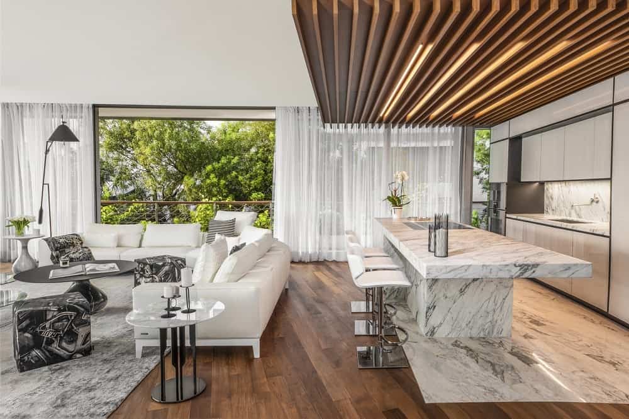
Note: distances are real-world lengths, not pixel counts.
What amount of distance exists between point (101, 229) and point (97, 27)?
323 centimetres

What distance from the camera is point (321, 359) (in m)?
3.10

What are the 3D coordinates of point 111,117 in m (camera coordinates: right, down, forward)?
(-3.76, -1.69, 7.50)

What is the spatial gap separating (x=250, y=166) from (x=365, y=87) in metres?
7.80

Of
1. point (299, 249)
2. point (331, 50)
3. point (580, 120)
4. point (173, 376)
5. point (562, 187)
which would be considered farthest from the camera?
point (299, 249)

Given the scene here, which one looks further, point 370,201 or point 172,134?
point 172,134

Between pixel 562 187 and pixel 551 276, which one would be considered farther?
pixel 562 187

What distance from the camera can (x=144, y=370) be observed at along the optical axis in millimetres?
2857

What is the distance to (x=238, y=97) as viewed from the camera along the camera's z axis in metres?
6.15

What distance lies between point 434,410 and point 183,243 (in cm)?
452

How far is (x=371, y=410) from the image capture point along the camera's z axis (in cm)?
239

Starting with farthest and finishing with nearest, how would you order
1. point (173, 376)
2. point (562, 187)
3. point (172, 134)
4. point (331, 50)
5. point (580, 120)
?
point (172, 134)
point (562, 187)
point (580, 120)
point (331, 50)
point (173, 376)

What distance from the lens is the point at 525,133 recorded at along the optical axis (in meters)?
5.75

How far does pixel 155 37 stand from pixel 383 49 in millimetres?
2194

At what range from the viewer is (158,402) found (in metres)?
2.46

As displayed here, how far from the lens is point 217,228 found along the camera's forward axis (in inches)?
236

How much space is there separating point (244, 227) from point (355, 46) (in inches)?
137

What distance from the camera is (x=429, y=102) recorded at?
4.91 meters

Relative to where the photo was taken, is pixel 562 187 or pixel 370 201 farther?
pixel 370 201

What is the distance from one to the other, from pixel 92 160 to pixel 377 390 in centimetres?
627

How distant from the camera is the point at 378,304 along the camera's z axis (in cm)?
315

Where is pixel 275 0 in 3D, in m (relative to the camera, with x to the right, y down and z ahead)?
(-0.30, -1.59, 3.10)

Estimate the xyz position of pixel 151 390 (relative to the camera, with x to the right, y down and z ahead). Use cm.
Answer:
(-104, 116, 260)
